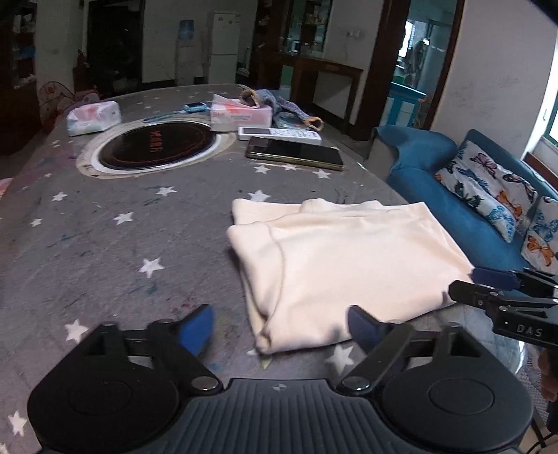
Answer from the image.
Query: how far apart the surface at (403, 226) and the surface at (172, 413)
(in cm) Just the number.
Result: 30
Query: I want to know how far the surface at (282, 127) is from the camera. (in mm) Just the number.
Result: 485
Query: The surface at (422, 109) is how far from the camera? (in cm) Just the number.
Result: 281
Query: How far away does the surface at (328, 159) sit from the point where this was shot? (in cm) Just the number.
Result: 41
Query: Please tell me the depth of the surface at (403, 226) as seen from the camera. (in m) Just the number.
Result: 0.29
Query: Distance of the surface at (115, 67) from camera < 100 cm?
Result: No.
